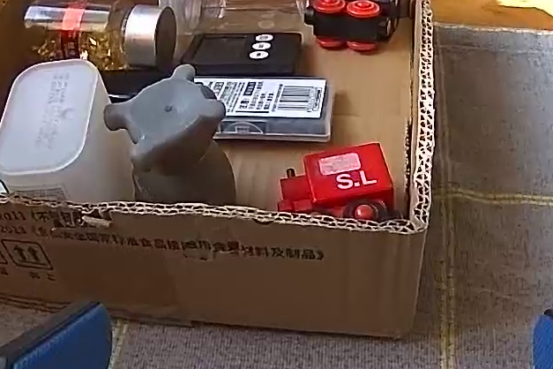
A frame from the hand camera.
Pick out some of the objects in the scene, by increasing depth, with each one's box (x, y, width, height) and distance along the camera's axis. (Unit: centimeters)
gray animal figurine: [104, 65, 131, 140], 25.7 cm
red toy train: [277, 142, 119, 79], 28.7 cm

